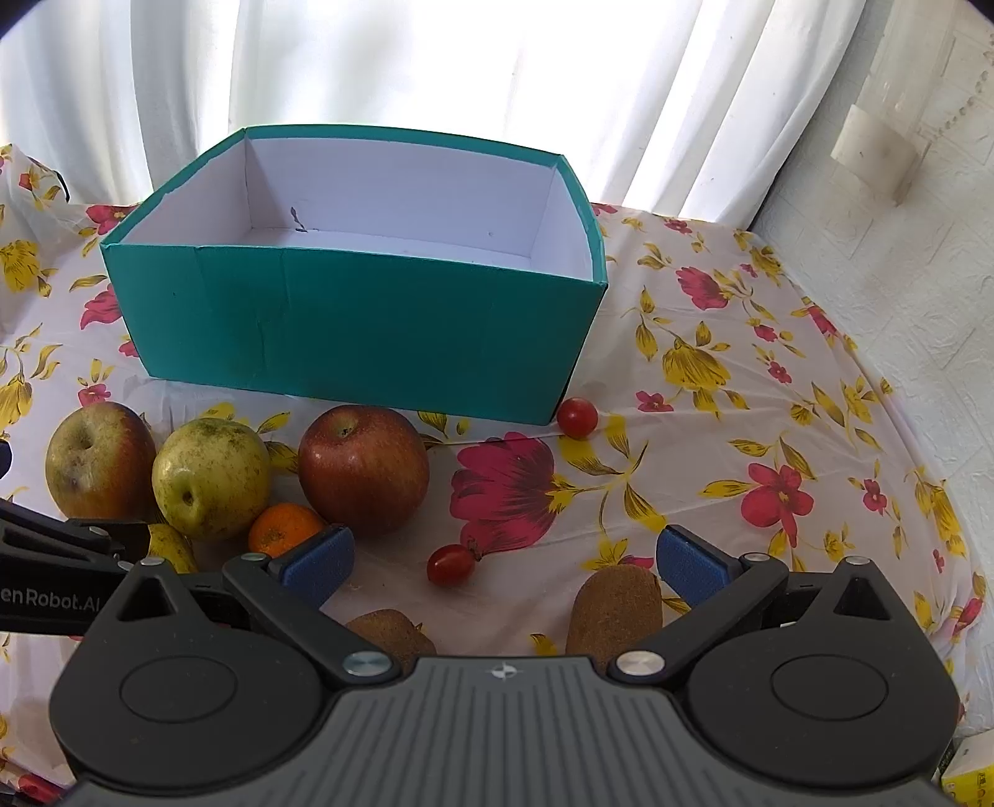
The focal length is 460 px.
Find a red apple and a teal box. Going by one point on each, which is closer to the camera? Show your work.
Red apple: pixel (364, 468), depth ≈ 19.5 cm
Teal box: pixel (348, 317), depth ≈ 21.9 cm
Comparison: 19.5 < 21.9
Closer to the camera: red apple
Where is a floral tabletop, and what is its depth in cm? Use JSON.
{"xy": [776, 404], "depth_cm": 36.2}
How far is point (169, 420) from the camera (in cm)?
23.6
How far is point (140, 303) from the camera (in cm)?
20.1
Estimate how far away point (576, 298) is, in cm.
21.6
